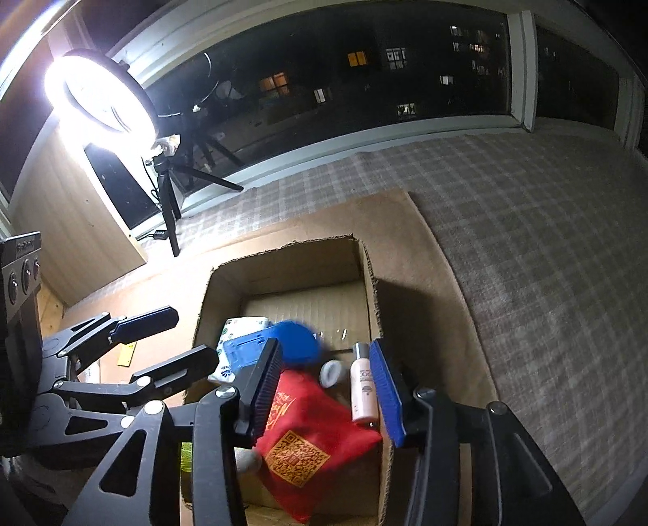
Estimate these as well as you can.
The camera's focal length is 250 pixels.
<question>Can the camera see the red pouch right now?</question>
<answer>yes</answer>
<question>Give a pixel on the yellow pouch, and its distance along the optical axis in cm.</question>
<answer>not in this picture</answer>
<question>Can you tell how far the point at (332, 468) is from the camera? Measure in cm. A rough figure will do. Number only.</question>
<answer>14</answer>
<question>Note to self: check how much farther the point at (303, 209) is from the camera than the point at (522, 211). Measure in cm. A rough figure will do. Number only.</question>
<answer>12</answer>
